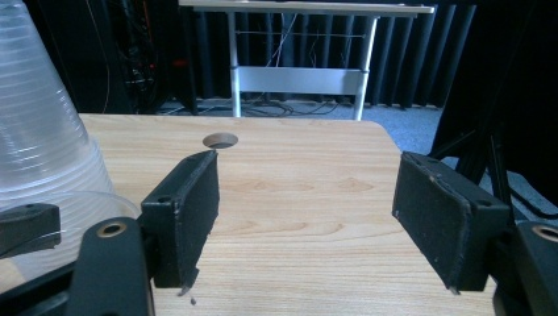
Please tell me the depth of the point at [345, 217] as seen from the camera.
Approx. 27.4 centimeters
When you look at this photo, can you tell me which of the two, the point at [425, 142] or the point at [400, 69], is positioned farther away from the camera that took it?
The point at [400, 69]
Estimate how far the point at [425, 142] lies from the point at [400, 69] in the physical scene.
Approx. 64.7 centimeters
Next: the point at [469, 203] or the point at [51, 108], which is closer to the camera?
The point at [469, 203]
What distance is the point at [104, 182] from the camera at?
Approx. 20.4 centimeters
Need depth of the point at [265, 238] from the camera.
Approx. 24.9 centimeters
